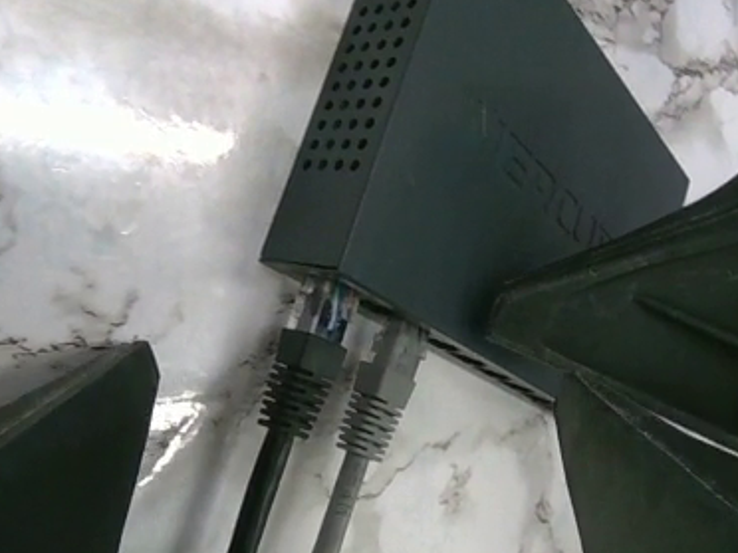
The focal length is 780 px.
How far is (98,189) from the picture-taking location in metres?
0.14

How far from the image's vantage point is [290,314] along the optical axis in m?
0.18

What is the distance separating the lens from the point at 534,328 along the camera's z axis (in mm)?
185

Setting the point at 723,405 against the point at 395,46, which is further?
the point at 723,405

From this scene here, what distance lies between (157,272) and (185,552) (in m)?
0.06

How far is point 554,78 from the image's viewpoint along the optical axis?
8.30 inches

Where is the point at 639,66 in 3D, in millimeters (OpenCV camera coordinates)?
(106, -82, 306)

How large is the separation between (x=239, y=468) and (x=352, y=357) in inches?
1.61

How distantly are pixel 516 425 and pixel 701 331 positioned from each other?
9.2 centimetres

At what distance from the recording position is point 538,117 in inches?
8.15

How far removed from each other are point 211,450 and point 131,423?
0.03 metres

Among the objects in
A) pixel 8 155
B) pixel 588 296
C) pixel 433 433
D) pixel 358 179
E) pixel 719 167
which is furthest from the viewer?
pixel 719 167

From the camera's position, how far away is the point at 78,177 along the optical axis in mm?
141

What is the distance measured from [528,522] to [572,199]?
12.3 centimetres

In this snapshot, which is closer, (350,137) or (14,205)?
(14,205)

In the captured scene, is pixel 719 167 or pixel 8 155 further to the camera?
pixel 719 167

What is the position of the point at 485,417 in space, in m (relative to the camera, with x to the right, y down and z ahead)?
(0.037, 0.045, 0.249)

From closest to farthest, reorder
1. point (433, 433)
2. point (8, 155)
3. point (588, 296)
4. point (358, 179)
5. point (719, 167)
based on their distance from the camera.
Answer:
point (8, 155), point (358, 179), point (588, 296), point (433, 433), point (719, 167)

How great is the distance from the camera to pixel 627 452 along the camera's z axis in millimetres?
106

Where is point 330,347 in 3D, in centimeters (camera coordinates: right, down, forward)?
(-0.8, 1.6, 16.9)

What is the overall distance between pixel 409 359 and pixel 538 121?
0.07 metres

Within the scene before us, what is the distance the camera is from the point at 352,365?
0.652 ft

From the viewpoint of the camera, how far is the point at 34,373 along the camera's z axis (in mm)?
138
